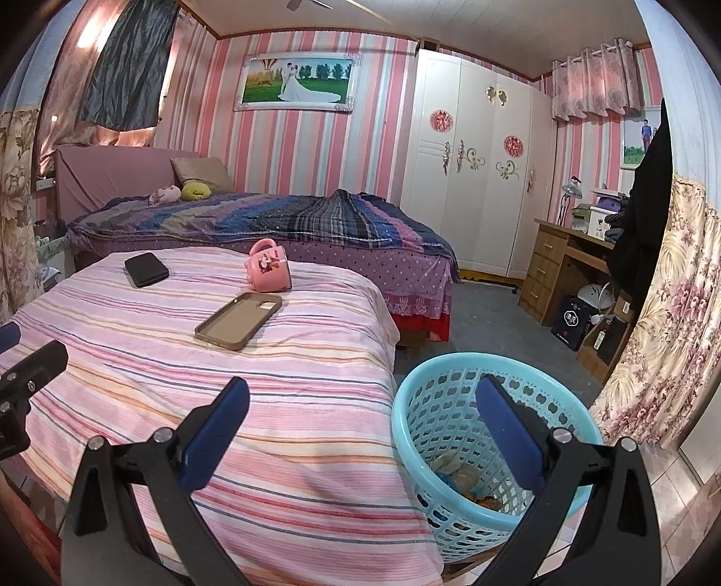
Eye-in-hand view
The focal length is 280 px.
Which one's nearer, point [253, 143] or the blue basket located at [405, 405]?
the blue basket located at [405, 405]
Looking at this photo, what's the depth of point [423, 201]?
2265 mm
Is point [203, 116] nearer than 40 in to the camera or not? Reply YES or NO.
NO
